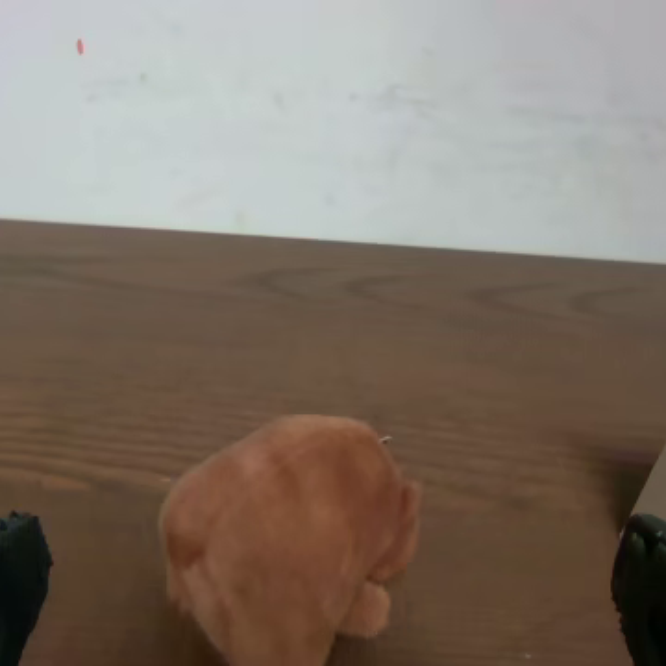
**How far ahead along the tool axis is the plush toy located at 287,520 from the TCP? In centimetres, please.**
9.2 cm

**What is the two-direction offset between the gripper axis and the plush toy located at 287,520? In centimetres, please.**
left by 1.1 cm, then down by 8.1 cm

